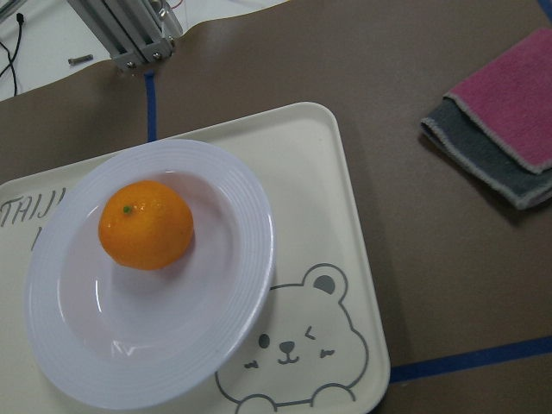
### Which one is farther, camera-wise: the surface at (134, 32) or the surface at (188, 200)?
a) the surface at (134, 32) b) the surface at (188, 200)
a)

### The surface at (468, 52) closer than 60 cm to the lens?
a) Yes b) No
a)

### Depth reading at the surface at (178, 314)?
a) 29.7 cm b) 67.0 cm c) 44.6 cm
a)

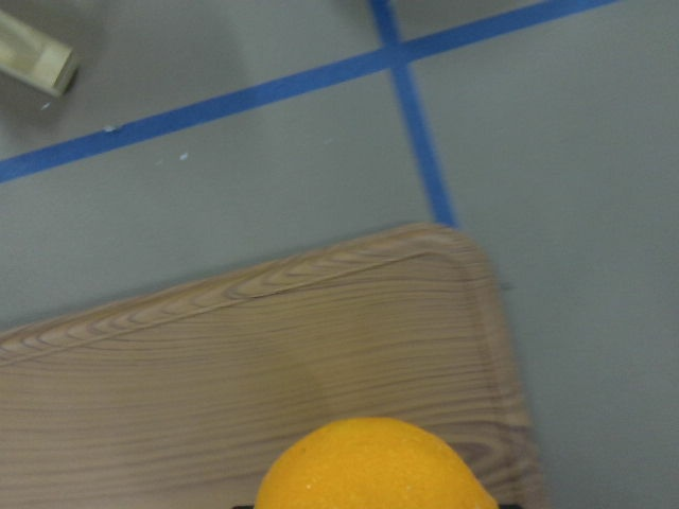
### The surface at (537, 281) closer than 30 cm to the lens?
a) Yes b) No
a)

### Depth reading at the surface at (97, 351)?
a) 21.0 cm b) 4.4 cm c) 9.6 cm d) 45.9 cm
a)

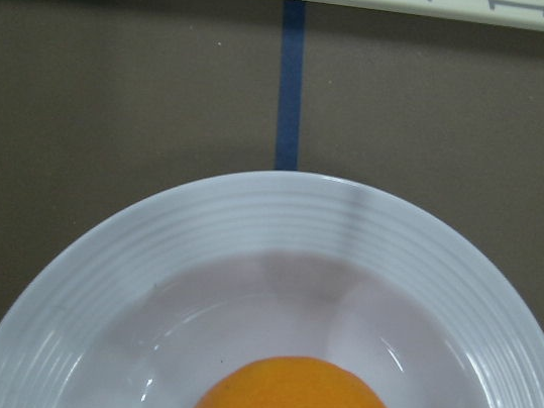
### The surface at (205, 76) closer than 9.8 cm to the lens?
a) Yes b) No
b)

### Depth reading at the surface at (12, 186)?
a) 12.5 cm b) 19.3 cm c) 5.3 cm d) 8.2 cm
b)

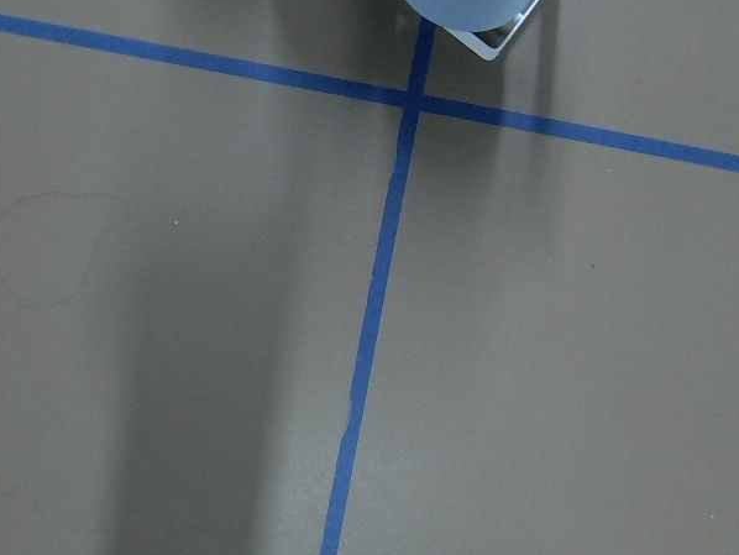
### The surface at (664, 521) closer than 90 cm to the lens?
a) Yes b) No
a)

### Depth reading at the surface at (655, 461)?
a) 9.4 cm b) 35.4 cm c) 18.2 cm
b)

